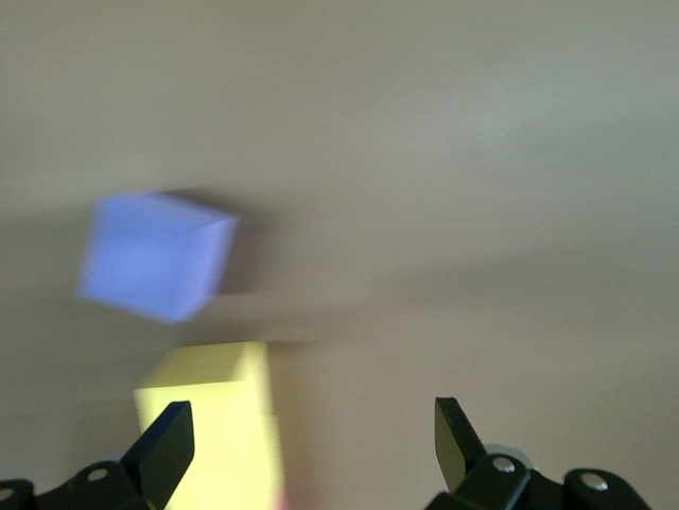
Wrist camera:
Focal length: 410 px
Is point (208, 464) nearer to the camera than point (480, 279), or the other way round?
point (208, 464)

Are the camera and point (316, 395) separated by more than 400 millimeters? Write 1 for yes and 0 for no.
0

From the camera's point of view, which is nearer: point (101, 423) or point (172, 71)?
point (172, 71)

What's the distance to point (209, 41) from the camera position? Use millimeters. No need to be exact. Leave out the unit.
268

